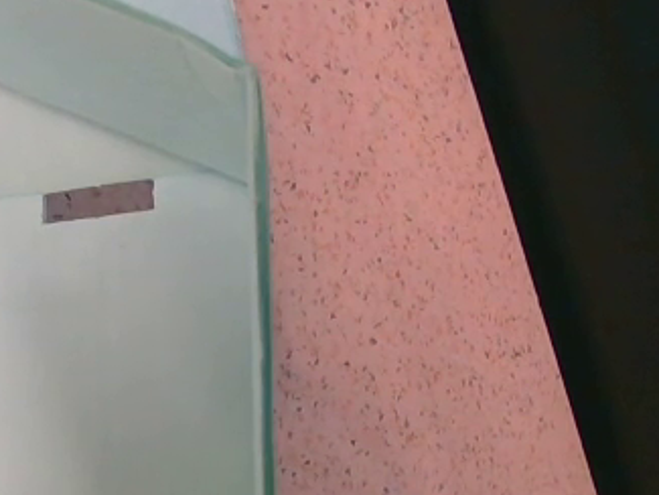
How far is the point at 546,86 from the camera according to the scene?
38.5cm

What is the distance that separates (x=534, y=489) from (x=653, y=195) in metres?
0.145

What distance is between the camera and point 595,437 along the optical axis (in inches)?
17.11

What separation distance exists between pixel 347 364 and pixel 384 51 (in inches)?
5.09

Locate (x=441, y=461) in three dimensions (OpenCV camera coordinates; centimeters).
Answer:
(4.4, 8.5, 31.2)

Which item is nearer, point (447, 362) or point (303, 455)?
point (303, 455)

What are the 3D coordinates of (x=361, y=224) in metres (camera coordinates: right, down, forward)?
(0.011, -0.008, 0.298)

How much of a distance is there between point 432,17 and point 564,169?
0.097m

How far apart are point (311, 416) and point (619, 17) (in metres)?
0.224

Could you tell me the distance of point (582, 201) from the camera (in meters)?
0.395

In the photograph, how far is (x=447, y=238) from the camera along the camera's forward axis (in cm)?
34.2

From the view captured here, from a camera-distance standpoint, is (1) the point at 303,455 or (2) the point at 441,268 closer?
(1) the point at 303,455

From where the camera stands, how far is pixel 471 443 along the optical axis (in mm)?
331

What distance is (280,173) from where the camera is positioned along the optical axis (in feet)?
0.875

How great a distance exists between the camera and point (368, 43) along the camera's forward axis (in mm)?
319

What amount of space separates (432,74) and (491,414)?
0.150 m

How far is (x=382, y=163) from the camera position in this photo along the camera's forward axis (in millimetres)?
313

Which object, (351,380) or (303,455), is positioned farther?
(351,380)

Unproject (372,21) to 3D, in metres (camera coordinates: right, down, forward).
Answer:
(0.016, -0.088, 0.324)

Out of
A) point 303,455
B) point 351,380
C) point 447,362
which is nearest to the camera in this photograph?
point 303,455

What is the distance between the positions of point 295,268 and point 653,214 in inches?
7.77

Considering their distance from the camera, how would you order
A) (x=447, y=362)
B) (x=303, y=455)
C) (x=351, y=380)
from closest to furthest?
1. (x=303, y=455)
2. (x=351, y=380)
3. (x=447, y=362)

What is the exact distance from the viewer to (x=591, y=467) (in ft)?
1.448
